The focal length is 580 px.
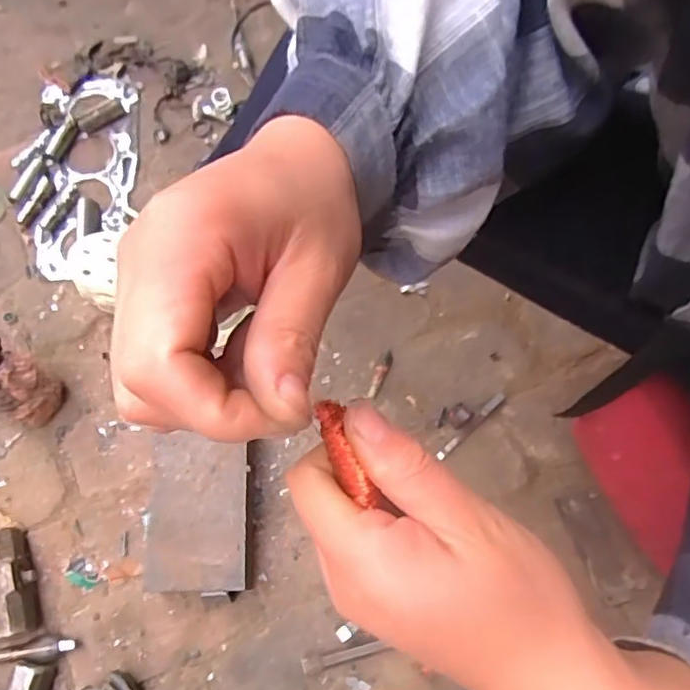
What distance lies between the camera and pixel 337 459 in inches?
7.72

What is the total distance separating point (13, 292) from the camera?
0.809m

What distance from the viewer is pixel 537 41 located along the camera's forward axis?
1.008ft

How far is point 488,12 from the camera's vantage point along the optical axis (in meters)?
0.259

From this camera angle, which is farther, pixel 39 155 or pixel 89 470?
pixel 39 155

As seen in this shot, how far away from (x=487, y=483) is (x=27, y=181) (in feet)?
2.495

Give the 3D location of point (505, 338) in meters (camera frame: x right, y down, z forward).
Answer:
(0.217, 0.000, 0.813)

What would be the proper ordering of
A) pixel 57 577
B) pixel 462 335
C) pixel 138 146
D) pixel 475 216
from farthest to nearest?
pixel 138 146 → pixel 462 335 → pixel 57 577 → pixel 475 216

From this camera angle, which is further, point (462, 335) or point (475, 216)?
point (462, 335)

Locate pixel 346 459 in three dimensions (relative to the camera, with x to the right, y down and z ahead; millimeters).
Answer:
(0, 40, 194)

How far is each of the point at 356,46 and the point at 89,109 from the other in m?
0.804

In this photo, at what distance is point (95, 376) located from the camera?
777 mm

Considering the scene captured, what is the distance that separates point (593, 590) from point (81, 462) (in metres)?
0.659

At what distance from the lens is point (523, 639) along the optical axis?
6.93 inches

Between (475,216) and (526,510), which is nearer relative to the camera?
(475,216)

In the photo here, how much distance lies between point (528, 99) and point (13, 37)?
946 millimetres

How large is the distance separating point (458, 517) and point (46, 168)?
88.8cm

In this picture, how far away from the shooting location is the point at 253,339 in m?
0.165

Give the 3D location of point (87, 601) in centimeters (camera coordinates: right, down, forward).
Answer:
(-31.5, 31.6, 66.0)

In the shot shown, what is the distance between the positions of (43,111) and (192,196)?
34.65 inches

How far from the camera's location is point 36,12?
38.16 inches

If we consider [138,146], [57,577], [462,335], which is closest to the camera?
[57,577]

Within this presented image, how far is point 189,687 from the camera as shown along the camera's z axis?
2.047ft
